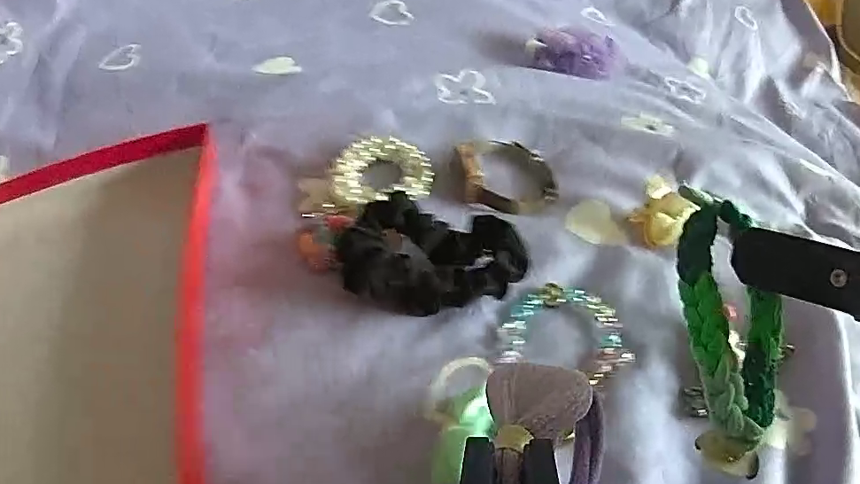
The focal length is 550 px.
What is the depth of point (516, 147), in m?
0.330
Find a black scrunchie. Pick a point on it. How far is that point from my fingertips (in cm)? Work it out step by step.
Where the fingertips would meet: at (504, 459), depth ≈ 13.1 cm
Black scrunchie: at (405, 259), depth ≈ 23.7 cm
Forward = object depth - fingertip depth = 23.7 - 13.1 = 10.6 cm
Right of the fingertips ≈ -4.4 cm
Down from the fingertips ≈ -6.0 cm
Total distance = √(forward² + right² + down²) = √(10.6² + (-4.4)² + (-6.0)²) = 13.0 cm
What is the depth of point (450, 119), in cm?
34.3
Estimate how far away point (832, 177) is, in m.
0.392
